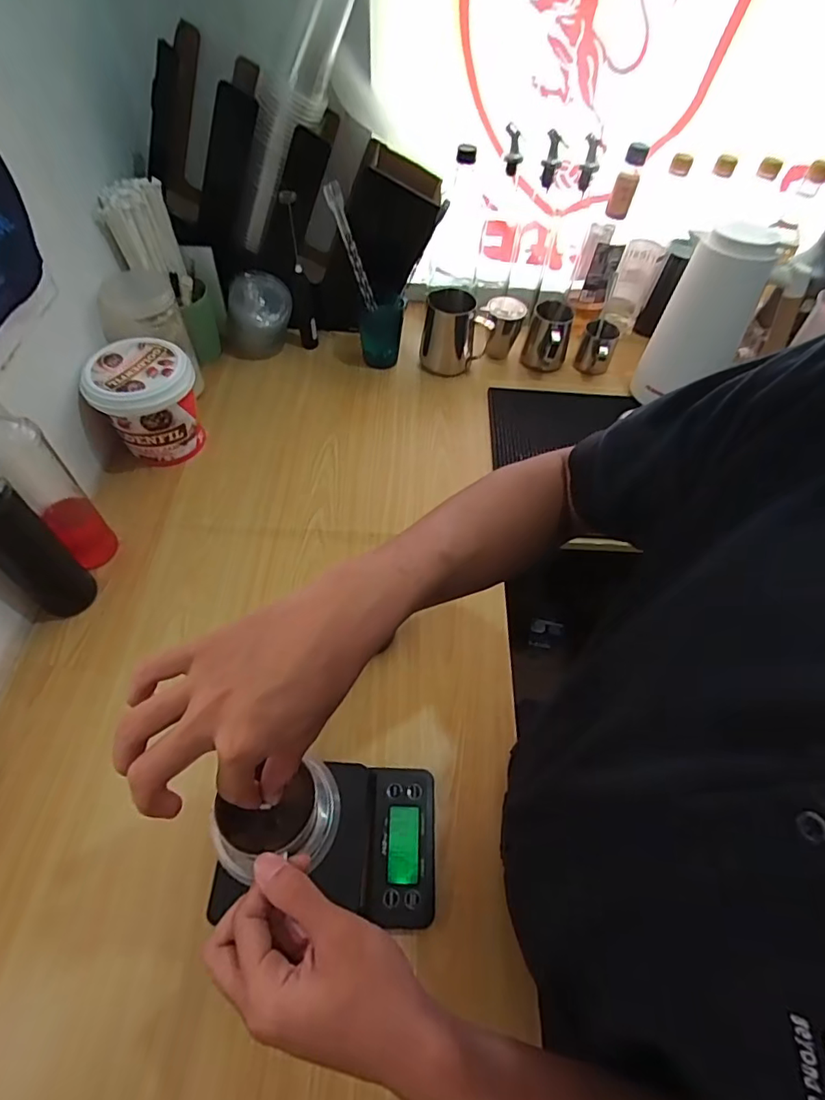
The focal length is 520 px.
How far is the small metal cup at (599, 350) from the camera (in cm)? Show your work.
Edge pixels: (607, 320), (587, 376)
True size ≈ 10.1 cm
Apparent size = √((607 − 587)² + (376 − 320)²) = 59 px
Depth = focal length × true size ÷ apparent size = 520 × 10.1 ÷ 59 = 89.0 cm
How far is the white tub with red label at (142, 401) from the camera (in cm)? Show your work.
Edge pixels: (152, 337), (152, 464)
True size ≈ 17.5 cm
Apparent size = 464 − 337 = 127 px
Depth = focal length × true size ÷ apparent size = 520 × 17.5 ÷ 127 = 71.7 cm
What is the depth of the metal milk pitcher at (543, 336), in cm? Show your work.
Edge pixels: (559, 299), (538, 373)
True size ≈ 12.8 cm
Apparent size = √((559 − 538)² + (373 − 299)²) = 77 px
Depth = focal length × true size ÷ apparent size = 520 × 12.8 ÷ 77 = 86.4 cm
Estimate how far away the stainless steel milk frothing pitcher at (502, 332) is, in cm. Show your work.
Edge pixels: (513, 297), (487, 359)
True size ≈ 11.4 cm
Apparent size = √((513 − 487)² + (359 − 297)²) = 67 px
Depth = focal length × true size ÷ apparent size = 520 × 11.4 ÷ 67 = 88.5 cm
